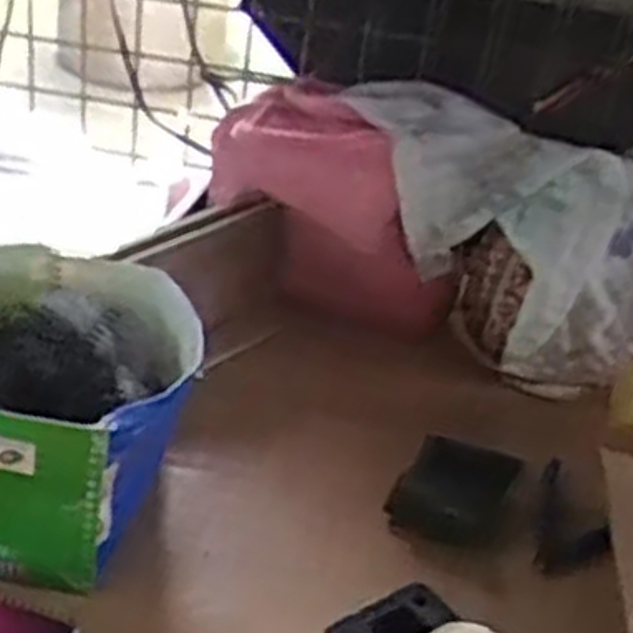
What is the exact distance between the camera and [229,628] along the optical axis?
0.77m

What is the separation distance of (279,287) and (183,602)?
382 millimetres

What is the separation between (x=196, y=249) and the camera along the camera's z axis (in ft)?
3.45

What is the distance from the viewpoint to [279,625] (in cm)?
78.4

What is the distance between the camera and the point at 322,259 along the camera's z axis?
3.600 feet

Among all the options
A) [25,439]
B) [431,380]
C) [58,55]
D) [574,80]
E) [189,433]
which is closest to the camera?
[25,439]

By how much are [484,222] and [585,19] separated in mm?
329

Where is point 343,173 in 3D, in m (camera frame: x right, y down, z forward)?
(0.023, -0.127, 1.063)

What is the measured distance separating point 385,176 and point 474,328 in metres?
0.17

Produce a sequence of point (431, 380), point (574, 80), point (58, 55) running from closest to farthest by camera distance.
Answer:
1. point (431, 380)
2. point (58, 55)
3. point (574, 80)

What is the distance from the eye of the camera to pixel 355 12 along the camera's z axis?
122.6 cm

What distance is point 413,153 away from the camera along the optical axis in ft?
3.55

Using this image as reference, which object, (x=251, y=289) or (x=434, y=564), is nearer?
(x=434, y=564)

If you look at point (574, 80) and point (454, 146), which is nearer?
point (454, 146)

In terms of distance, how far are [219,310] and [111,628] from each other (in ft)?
1.30

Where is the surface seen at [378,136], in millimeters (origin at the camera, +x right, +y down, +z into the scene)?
(53, -158, 1064)

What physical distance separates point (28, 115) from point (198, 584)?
0.70m

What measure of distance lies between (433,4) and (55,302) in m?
0.54

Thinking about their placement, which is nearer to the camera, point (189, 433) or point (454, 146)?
point (189, 433)

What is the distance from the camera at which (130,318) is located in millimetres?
904

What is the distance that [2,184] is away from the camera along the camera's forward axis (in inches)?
47.21

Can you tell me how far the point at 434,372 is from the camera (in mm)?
1062

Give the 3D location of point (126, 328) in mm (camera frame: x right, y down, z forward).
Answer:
(-149, 10, 906)
